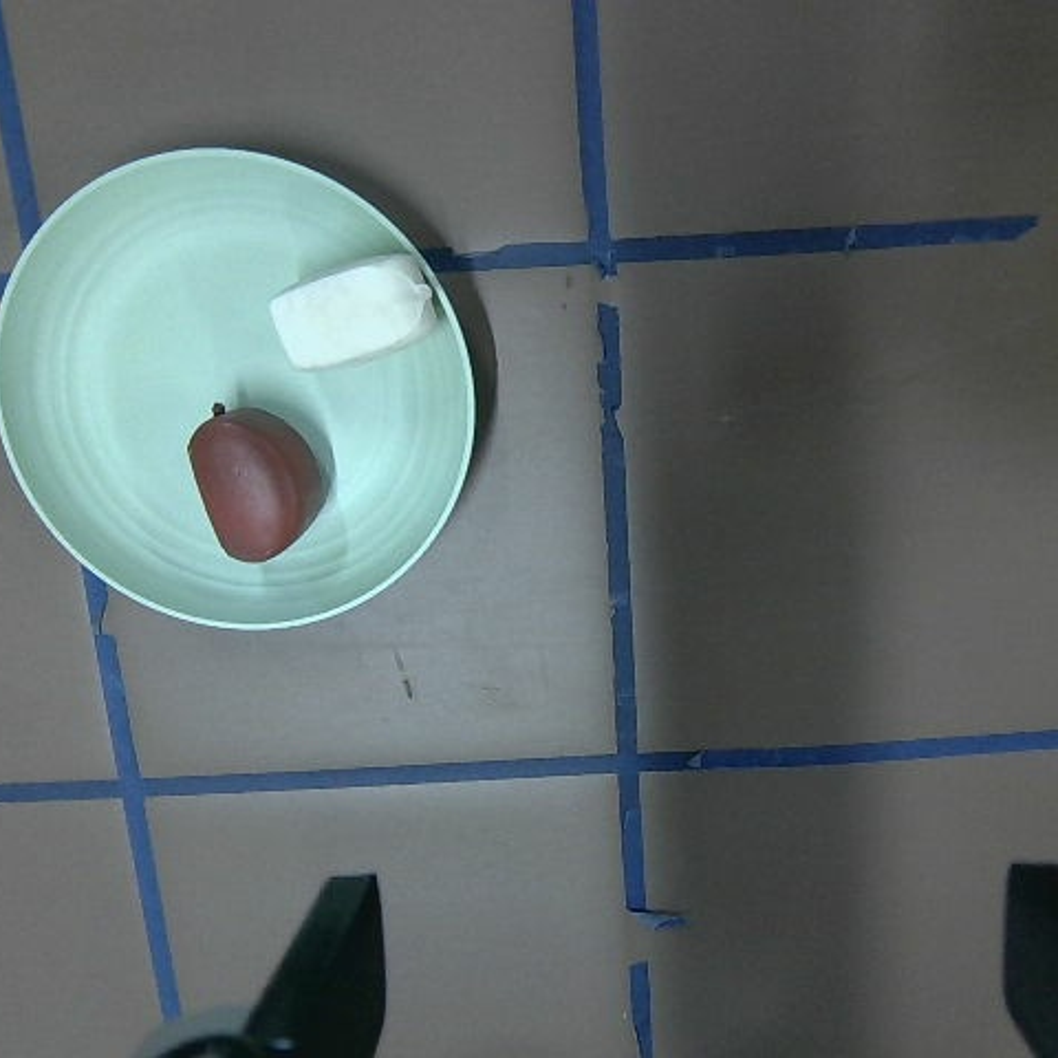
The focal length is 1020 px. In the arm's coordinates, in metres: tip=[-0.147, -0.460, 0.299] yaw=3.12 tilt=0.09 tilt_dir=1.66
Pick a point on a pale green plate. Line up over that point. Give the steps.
Pale green plate: at (133, 325)
Going straight down, the gripper lands at: (632, 521)
Offset right in the picture ≈ -0.213 m
Offset up in the picture ≈ 0.092 m
Picture right, in the arm's axes = (cos(yaw), sin(yaw)) = (cos(3.12), sin(3.12)) = (-1.000, 0.022)
Picture up, in the arm's axes = (-sin(yaw), cos(yaw)) = (-0.022, -1.000)
Move = offset right × picture right + offset up × picture up = -0.213 × (-1.000, 0.022) + 0.092 × (-0.022, -1.000) = (0.211, -0.097) m
Target = tip + move = (-0.147, -0.460) + (0.211, -0.097) = (0.064, -0.557) m
Length of the move = √(0.211² + (-0.097)²) = 0.232 m
Lined up to begin with (within 0.02 m)? 0.232 ≥ 0.02, so no
